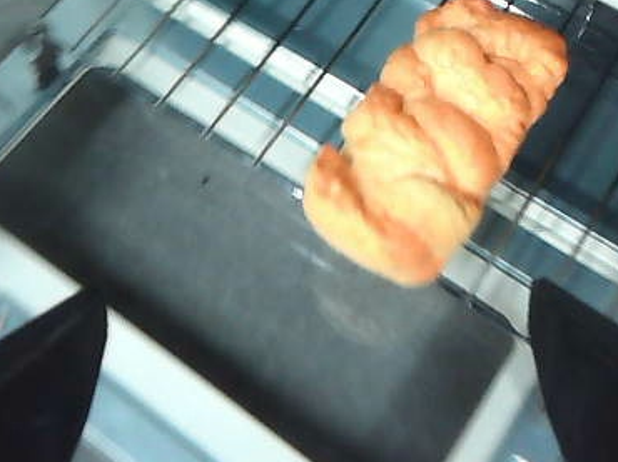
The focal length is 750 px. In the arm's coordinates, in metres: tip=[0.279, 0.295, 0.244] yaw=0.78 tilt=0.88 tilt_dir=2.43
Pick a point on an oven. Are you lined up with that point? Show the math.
Oven: pixel (283, 387)
Going straight down, the gripper lands at: (358, 450)
Error right in the image ≈ -0.033 m
Error up in the image ≈ 0.024 m
Image right, in the arm's axes = (cos(yaw), sin(yaw)) = (cos(0.78), sin(0.78)) = (0.711, 0.703)
Image up, in the arm's axes = (-sin(yaw), cos(yaw)) = (-0.703, 0.711)
Move = error right × image right + error up × image up = -0.033 × (0.711, 0.703) + 0.024 × (-0.703, 0.711) = (-0.040, -0.006) m
New position = tip + move = (0.279, 0.295) + (-0.040, -0.006) = (0.239, 0.289) m
Distance to move = √((-0.040)² + (-0.006)²) = 0.040 m
Lined up (within 0.02 m)? 0.040 ≥ 0.02, so no
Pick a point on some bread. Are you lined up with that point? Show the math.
Bread: pixel (435, 132)
Going straight down, the gripper lands at: (358, 450)
Error right in the image ≈ 0.028 m
Error up in the image ≈ 0.078 m
Image right, in the arm's axes = (cos(yaw), sin(yaw)) = (cos(0.78), sin(0.78)) = (0.711, 0.703)
Image up, in the arm's axes = (-sin(yaw), cos(yaw)) = (-0.703, 0.711)
Move = error right × image right + error up × image up = 0.028 × (0.711, 0.703) + 0.078 × (-0.703, 0.711) = (-0.035, 0.075) m
New position = tip + move = (0.279, 0.295) + (-0.035, 0.075) = (0.244, 0.370) m
Distance to move = √((-0.035)² + 0.075²) = 0.083 m
Lined up (within 0.02 m)? 0.083 ≥ 0.02, so no
